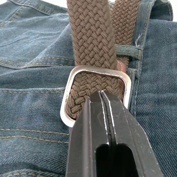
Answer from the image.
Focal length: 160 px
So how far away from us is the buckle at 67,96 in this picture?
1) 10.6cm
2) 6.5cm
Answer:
1)
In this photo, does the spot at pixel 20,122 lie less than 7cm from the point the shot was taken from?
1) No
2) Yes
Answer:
1)
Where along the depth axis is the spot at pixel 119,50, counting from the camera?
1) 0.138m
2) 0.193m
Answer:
1)
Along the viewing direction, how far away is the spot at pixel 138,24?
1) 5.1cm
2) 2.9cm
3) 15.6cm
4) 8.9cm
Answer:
3)
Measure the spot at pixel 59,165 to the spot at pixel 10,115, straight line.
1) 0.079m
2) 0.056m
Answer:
2)
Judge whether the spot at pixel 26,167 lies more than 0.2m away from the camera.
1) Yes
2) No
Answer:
2)
